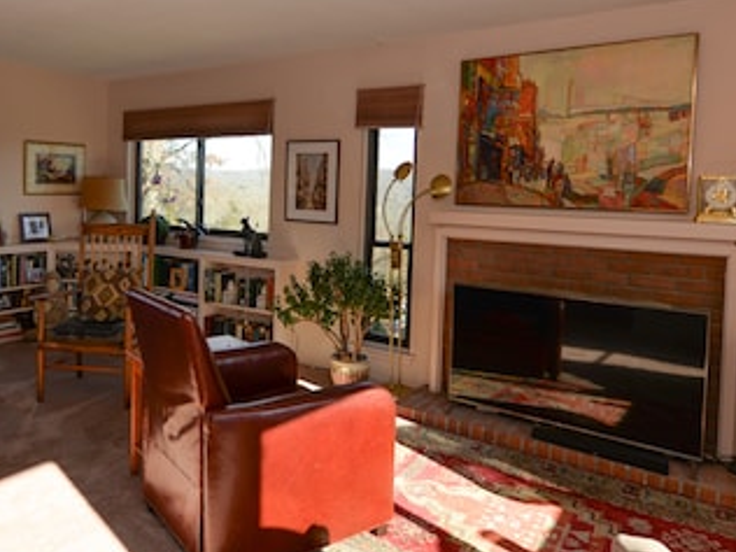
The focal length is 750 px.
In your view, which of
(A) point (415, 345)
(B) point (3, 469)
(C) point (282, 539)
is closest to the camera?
(C) point (282, 539)

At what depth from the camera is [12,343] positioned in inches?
238

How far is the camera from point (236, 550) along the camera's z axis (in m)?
2.57

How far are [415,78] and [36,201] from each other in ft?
11.8

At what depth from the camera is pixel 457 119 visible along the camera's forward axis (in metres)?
4.96

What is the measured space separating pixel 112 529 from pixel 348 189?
10.3 feet

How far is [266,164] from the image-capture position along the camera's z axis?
6.03 m

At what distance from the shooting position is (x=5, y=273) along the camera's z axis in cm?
598

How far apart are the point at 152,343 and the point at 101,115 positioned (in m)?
4.80

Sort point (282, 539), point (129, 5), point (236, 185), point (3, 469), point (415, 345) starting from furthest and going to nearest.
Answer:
1. point (236, 185)
2. point (415, 345)
3. point (129, 5)
4. point (3, 469)
5. point (282, 539)

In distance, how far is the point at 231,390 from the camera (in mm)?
3361

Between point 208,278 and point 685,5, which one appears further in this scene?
point 208,278

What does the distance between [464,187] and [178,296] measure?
8.61 ft

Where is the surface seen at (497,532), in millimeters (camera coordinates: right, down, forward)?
(529, 1078, 3217)

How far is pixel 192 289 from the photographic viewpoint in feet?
20.2

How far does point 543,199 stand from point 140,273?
296cm

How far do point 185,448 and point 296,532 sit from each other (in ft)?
1.69

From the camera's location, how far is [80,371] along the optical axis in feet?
15.9

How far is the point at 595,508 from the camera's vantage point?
139 inches

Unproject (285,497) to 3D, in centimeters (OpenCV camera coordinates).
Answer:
(-30, 80, 266)

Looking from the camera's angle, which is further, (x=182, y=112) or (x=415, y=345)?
(x=182, y=112)

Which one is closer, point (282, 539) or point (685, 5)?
point (282, 539)

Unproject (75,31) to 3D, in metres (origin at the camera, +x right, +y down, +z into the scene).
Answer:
(-1.94, -1.62, 4.86)
